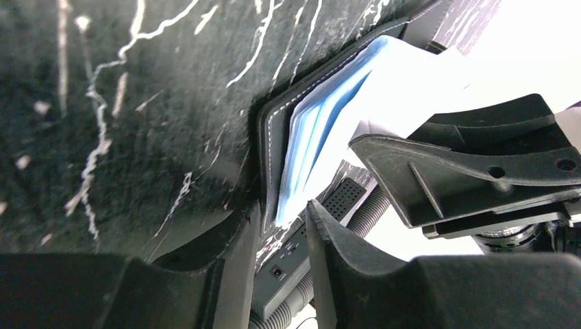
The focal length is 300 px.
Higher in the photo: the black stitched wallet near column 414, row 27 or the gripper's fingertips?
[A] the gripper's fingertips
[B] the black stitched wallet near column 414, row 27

B

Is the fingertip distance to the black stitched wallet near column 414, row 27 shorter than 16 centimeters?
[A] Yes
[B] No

A

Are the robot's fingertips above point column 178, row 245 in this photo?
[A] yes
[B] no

A

